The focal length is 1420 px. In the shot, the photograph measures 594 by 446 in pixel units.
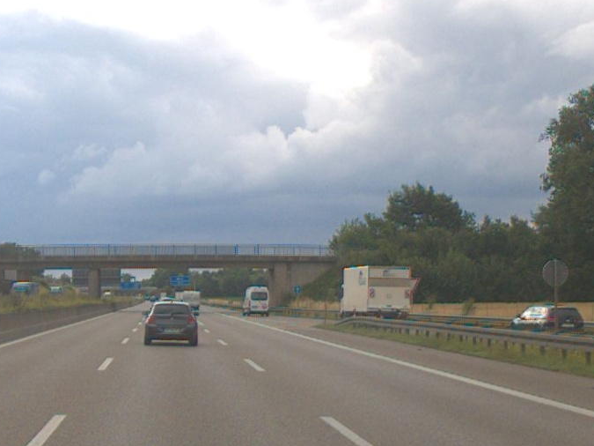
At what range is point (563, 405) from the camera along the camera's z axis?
21700 millimetres

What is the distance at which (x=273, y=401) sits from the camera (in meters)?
21.9

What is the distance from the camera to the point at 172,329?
44.6 meters

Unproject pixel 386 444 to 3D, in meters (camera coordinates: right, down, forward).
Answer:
(0.97, 2.28, 15.37)

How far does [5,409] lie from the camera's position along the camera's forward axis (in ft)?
64.3

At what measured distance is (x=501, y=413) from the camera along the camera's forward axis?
19.8m

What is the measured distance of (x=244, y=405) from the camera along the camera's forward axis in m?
20.8

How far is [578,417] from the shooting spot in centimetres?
1969

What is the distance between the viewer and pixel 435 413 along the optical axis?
19.8 meters

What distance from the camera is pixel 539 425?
59.4 feet
